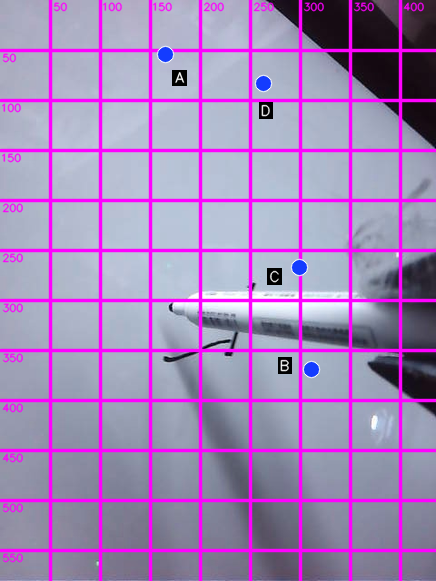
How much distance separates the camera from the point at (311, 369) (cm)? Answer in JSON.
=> {"result_cm": 28.7}
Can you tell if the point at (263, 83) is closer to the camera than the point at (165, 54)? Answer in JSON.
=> {"result": false}
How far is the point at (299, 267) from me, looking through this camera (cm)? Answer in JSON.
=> {"result_cm": 27.1}
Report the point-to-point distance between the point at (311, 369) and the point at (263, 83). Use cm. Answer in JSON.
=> {"result_cm": 18.5}
